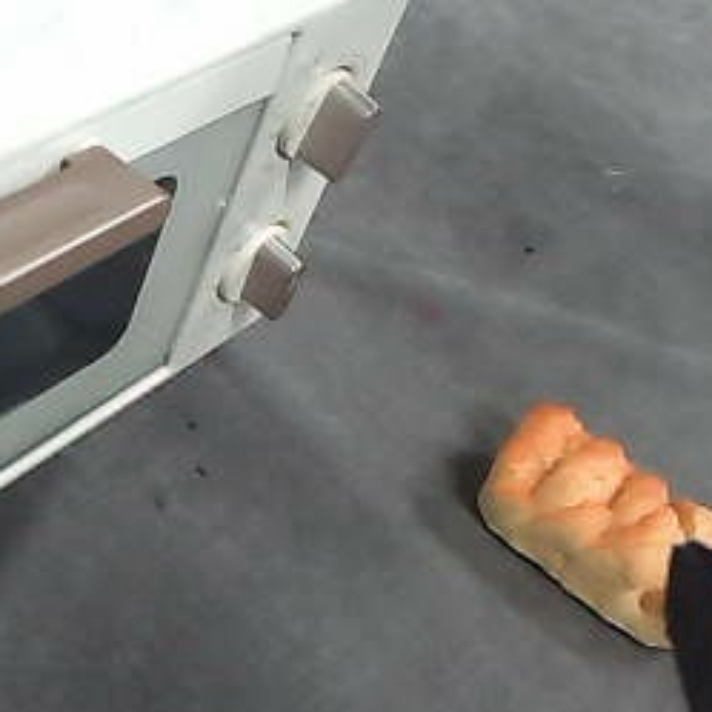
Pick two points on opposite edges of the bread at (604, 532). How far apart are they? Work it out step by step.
True size ~ 5.6 cm
Endpoints: (565, 586), (650, 472)
Size in pixels = sqrt((650 - 565)**2 + (586 - 472)**2) = 142 px
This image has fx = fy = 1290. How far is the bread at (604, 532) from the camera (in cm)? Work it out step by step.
Depth = focal length * true size / size in pixels = 1290 * 5.6 / 142 = 50.9 cm
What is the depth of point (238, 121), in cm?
40.2
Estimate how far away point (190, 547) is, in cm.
49.0
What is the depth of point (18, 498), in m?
0.483
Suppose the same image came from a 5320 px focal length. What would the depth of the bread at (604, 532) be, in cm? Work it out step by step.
Depth = focal length * true size / size in pixels = 5320 * 5.6 / 142 = 209.8 cm
